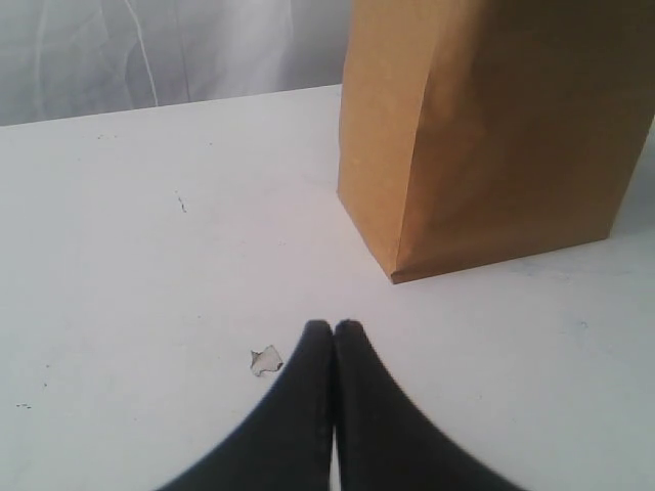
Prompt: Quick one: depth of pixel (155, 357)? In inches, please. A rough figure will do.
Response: 13 in

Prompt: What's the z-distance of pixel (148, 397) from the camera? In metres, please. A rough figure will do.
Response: 0.31 m

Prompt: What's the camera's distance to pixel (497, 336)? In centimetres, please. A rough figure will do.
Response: 35 cm

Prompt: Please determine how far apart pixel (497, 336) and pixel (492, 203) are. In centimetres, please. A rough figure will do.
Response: 9 cm

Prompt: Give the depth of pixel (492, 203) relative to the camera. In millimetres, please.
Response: 362 mm

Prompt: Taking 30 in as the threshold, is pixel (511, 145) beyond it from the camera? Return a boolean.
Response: false

